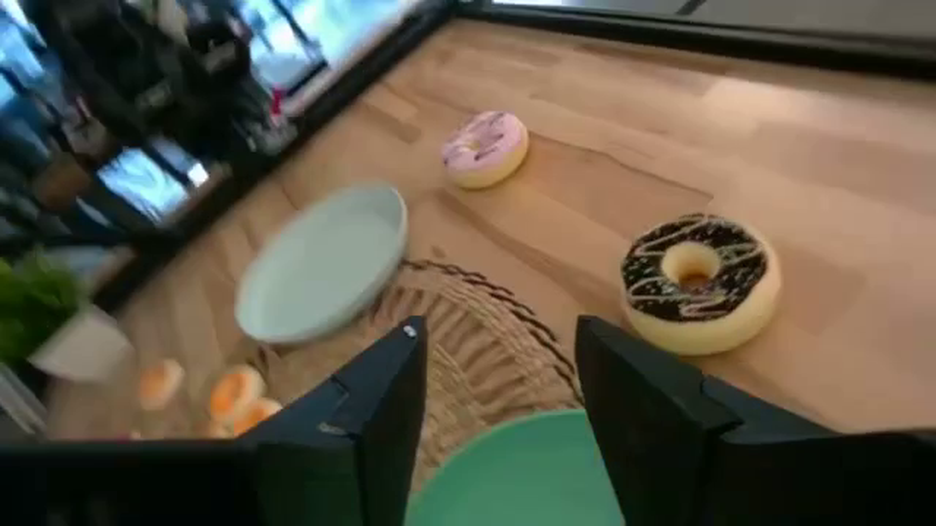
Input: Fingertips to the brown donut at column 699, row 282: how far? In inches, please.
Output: Roughly 7.3 inches.
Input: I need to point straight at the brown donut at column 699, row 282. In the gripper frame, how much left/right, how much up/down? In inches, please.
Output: Right: 4.6 inches; down: 1.8 inches.
